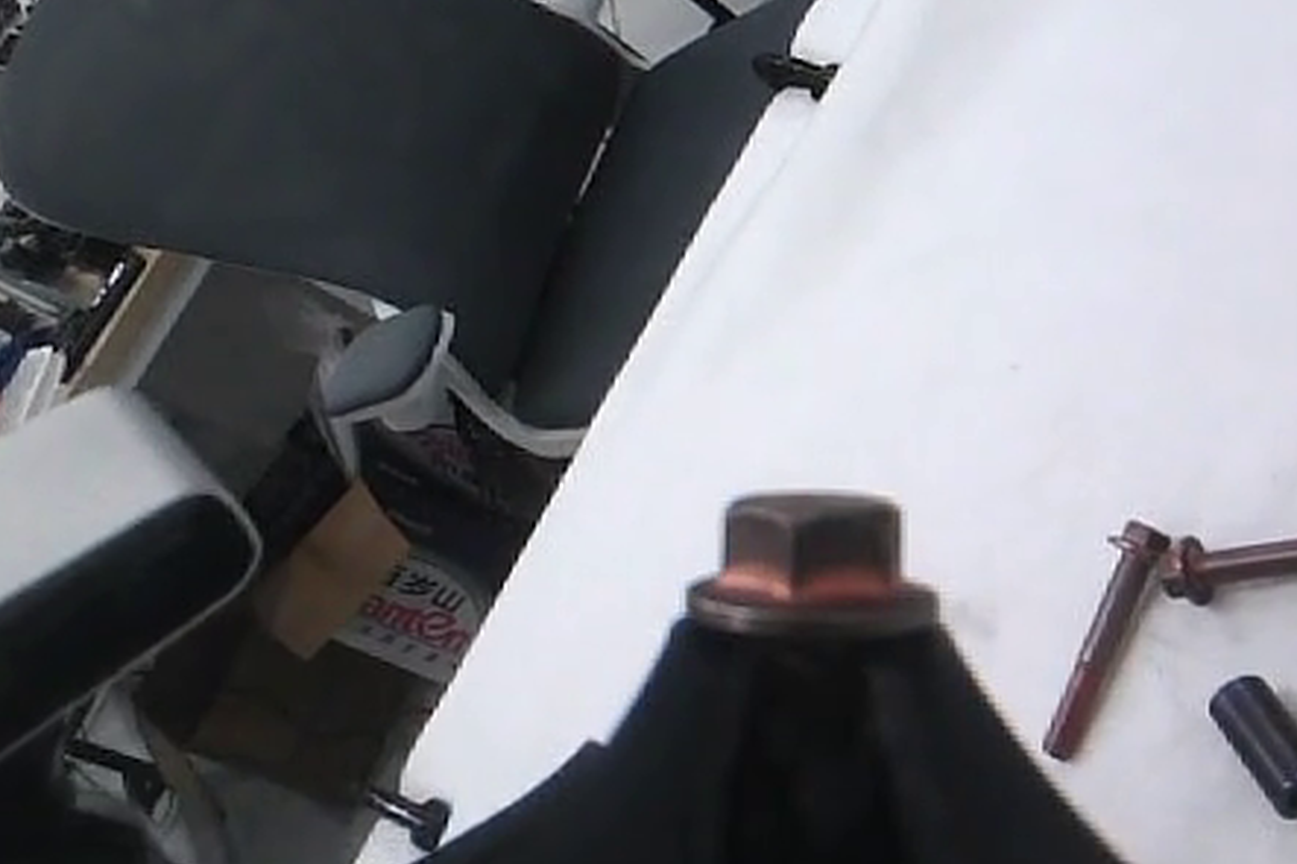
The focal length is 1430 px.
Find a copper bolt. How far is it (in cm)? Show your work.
Position in the image: (1143, 543)
Endpoints: (1050, 753), (1147, 524)
Apparent size = √((1147 − 1050)² + (753 − 524)²) = 249 px
Real size ≈ 7.4 cm
Depth = focal length × real size ÷ apparent size = 1430 × 7.4 ÷ 249 = 42.5 cm
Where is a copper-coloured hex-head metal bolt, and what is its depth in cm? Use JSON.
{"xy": [809, 557], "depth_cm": 10.8}
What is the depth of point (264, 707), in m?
2.108
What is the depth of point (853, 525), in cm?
11.0
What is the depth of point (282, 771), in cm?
216.9
